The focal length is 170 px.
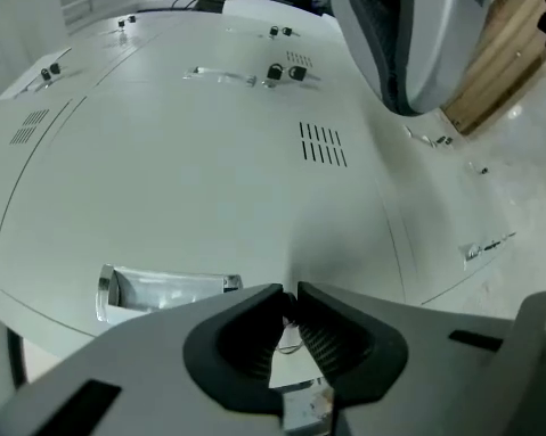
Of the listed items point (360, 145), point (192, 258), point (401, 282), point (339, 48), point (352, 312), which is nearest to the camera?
point (352, 312)

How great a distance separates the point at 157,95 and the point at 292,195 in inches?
8.68

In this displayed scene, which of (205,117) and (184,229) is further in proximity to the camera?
(205,117)

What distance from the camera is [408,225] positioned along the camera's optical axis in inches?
7.41

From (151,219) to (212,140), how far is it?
0.320 ft

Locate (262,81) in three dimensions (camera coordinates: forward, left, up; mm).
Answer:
(228, 21, 219)

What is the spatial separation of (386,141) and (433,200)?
0.448ft

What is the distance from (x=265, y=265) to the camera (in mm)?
135

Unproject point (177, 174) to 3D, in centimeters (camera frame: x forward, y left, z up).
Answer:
(14.5, 8.8, 3.8)

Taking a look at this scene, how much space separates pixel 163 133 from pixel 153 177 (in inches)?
2.17

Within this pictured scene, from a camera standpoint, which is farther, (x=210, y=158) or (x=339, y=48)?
(x=339, y=48)

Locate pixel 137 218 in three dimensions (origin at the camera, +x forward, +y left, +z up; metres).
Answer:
(0.124, 0.111, -0.002)

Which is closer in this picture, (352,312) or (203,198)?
(352,312)

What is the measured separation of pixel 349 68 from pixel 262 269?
579mm

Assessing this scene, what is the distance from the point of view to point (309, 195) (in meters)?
0.17

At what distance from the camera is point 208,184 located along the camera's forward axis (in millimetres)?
148

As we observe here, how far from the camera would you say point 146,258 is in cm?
11.7

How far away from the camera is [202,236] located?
13.3 centimetres

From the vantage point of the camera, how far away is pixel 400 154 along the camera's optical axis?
0.816ft

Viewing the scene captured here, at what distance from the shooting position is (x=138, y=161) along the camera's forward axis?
5.50 inches

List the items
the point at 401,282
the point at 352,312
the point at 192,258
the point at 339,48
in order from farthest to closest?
the point at 339,48
the point at 401,282
the point at 192,258
the point at 352,312

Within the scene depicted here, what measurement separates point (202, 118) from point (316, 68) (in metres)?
0.32

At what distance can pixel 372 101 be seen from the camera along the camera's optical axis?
1.005 feet
